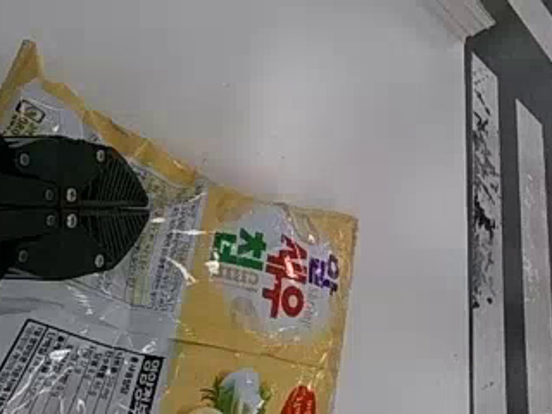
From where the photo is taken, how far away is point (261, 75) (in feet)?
0.999

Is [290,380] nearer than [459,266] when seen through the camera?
Yes

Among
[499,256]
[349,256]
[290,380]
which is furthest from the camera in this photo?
[499,256]

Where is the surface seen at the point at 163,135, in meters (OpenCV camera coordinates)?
(-0.075, -0.047, 0.244)

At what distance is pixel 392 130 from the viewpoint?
1.362ft

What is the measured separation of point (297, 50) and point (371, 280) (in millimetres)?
224

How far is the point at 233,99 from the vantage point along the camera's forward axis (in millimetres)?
284

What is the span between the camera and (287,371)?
27.7cm

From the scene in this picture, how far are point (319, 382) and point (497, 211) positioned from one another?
256.5 cm

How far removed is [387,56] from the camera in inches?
16.78

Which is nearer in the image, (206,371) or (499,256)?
(206,371)

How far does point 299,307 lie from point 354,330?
0.080 meters

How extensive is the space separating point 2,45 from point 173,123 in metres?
0.100

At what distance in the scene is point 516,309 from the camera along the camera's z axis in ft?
8.080

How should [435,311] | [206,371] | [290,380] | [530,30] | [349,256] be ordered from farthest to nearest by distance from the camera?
[530,30] > [435,311] > [349,256] > [290,380] > [206,371]

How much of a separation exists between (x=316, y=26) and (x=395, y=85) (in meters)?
0.128

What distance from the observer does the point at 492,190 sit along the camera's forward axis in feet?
7.987

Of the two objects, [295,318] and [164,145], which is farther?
[295,318]

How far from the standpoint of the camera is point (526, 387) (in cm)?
242.4

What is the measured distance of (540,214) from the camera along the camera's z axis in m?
2.962

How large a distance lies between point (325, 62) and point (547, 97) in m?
4.001

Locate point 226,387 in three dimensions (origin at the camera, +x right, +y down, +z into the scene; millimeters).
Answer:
(-33, 119, 245)

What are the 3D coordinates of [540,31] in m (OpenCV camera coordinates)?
(2.474, -1.642, 3.558)
